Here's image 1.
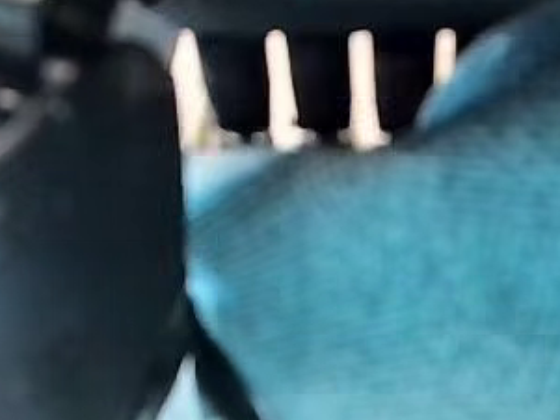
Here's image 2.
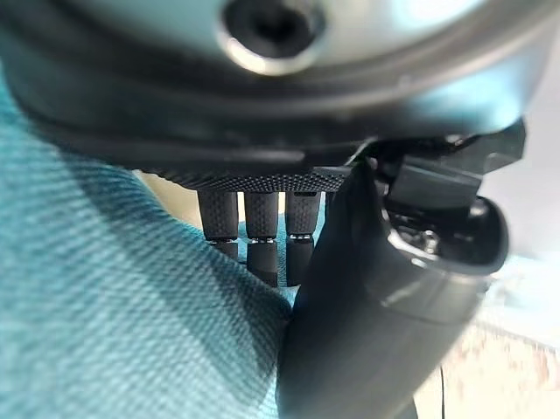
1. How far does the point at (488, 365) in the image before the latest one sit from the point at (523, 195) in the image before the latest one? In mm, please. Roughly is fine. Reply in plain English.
The actual distance between the point at (523, 195) in the image before the latest one and the point at (488, 365) in the image before the latest one is close to 22 millimeters.
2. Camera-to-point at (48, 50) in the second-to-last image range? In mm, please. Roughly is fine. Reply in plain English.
The distance between the lens and the point at (48, 50) in the second-to-last image is 60 millimeters.
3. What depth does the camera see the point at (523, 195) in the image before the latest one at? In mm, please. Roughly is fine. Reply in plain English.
The point at (523, 195) in the image before the latest one has a depth from the camera of 64 millimeters.
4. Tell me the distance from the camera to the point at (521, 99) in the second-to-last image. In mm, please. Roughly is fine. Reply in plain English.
The depth of the point at (521, 99) in the second-to-last image is 64 millimeters.
